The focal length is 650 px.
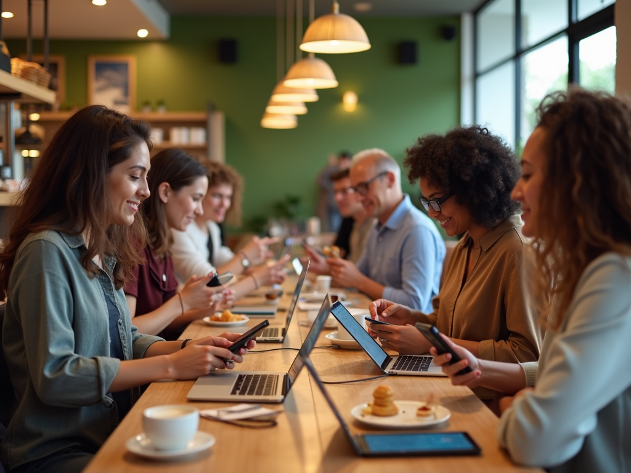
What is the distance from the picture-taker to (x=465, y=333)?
2.06 metres

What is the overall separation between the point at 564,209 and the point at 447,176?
3.02ft

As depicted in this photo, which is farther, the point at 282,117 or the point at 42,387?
the point at 282,117

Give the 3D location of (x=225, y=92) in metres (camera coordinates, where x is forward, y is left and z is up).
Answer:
(9.06, 1.24, 2.00)

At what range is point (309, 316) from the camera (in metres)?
2.84

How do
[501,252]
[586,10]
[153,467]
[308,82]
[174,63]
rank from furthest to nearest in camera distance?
[174,63]
[586,10]
[308,82]
[501,252]
[153,467]

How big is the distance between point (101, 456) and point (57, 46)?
8.57 metres

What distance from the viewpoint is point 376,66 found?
9.13 m

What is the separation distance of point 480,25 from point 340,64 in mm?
1987

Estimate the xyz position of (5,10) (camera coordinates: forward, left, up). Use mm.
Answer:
(6504, 3082, 2248)

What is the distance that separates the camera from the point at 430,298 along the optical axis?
3.59m

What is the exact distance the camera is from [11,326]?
1.67m

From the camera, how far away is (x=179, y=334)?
3.04m

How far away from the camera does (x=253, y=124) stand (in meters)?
9.11

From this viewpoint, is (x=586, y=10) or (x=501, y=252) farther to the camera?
(x=586, y=10)

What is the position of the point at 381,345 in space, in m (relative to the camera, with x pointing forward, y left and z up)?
(2.16, -0.22, -0.36)

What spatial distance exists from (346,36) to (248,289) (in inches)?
55.2

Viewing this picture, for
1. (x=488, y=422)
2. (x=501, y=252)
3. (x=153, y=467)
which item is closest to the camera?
(x=153, y=467)

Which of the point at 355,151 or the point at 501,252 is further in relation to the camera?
the point at 355,151

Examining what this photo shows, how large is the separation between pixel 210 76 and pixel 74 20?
6.60 feet

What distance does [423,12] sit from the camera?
891 centimetres

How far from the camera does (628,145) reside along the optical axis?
4.14 feet

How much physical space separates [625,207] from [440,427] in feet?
1.93
